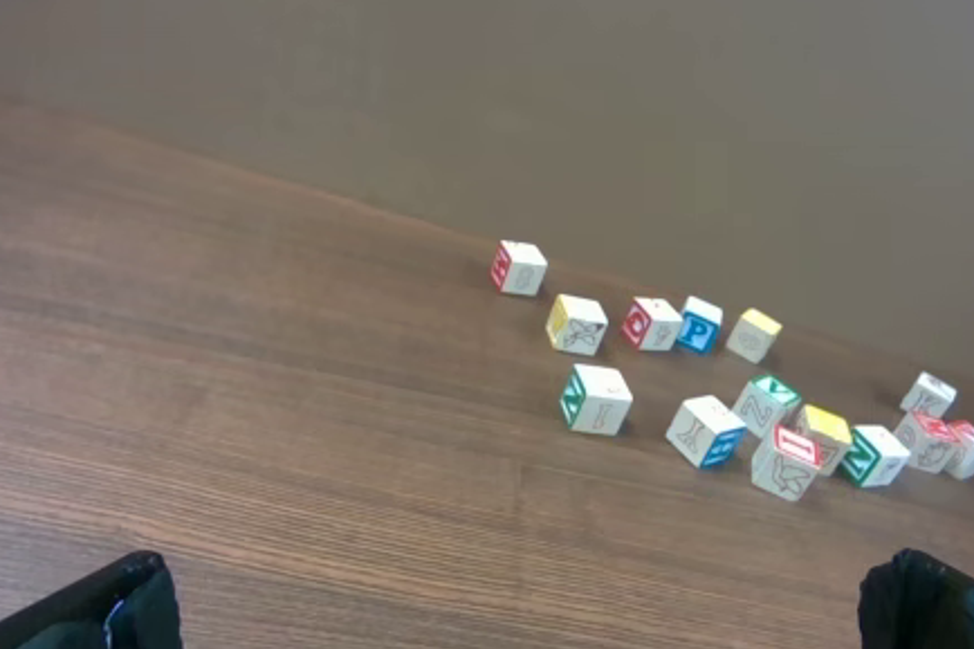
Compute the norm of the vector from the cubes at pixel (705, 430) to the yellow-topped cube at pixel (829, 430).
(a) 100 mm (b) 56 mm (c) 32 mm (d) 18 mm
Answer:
a
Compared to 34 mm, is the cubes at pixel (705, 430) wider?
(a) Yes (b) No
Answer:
a
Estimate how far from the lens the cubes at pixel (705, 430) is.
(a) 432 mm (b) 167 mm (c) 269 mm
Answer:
a
